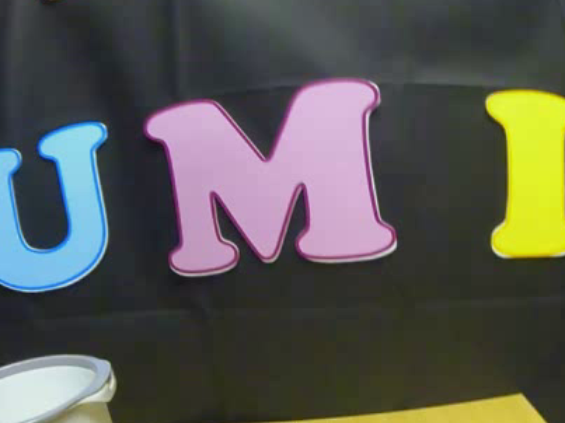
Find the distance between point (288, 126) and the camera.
45.2 centimetres
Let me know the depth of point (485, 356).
46.7 centimetres
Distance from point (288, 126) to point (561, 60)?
33.4 centimetres
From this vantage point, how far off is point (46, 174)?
48.8 centimetres
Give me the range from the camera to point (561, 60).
42.6 centimetres
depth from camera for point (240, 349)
48.4 centimetres
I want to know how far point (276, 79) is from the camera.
45.2 centimetres
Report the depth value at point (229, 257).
47.6 centimetres
